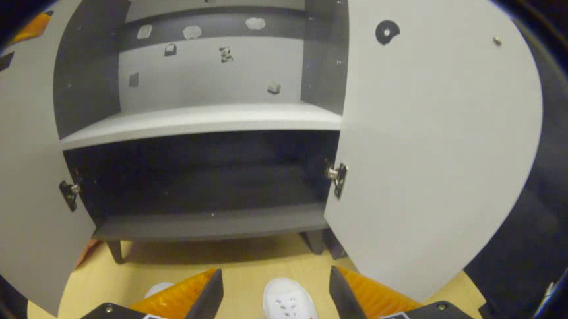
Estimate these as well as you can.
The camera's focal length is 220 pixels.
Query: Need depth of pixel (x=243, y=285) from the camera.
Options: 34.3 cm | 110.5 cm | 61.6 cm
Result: 34.3 cm
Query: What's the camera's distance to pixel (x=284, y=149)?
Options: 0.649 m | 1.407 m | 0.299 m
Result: 0.649 m
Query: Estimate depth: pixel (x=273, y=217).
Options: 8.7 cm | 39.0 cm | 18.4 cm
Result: 39.0 cm
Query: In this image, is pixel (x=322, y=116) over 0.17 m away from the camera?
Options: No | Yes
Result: Yes
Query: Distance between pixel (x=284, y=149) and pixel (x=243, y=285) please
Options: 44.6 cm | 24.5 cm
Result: 44.6 cm
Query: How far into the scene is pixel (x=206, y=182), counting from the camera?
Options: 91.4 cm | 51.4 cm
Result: 51.4 cm
